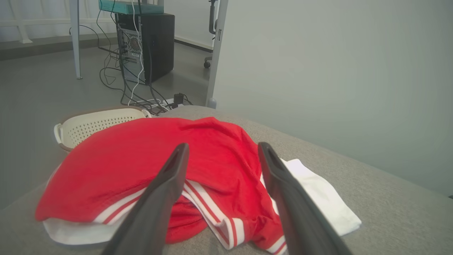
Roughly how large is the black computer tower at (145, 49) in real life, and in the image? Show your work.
Physical span ≈ 43.0 cm
Opposite edges: (145, 14), (146, 82)
Span in the image = √((146 − 145)² + (82 − 14)²) = 68 px
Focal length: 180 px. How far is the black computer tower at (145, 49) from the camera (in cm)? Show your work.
Depth = focal length × physical span / span in the image = 180 × 43.0 / 68 = 113.8 cm
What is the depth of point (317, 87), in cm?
56.0
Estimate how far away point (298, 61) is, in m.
0.55
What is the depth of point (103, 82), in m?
1.25
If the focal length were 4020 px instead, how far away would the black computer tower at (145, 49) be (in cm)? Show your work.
Depth = focal length × physical span / span in the image = 4020 × 43.0 / 68 = 2542.1 cm
